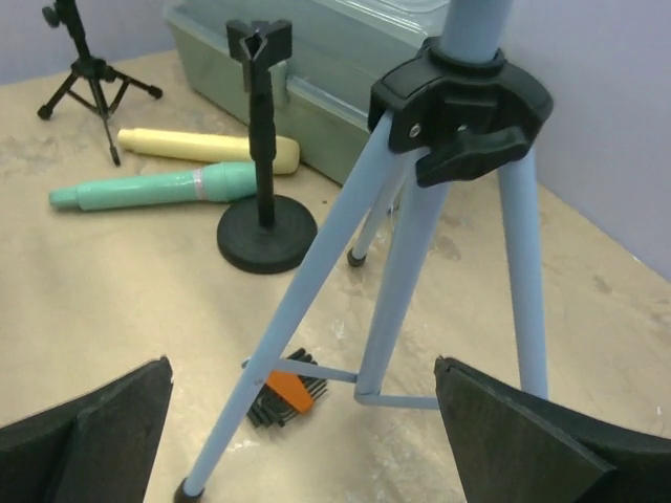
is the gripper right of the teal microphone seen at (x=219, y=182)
Yes.
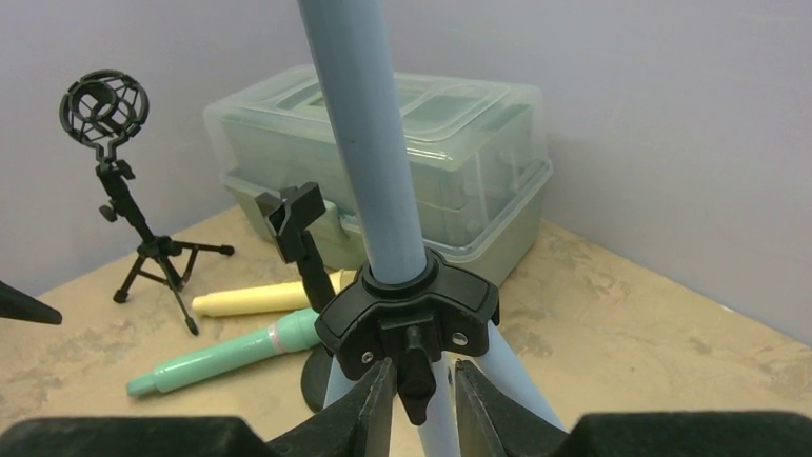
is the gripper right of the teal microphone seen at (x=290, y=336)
Yes.
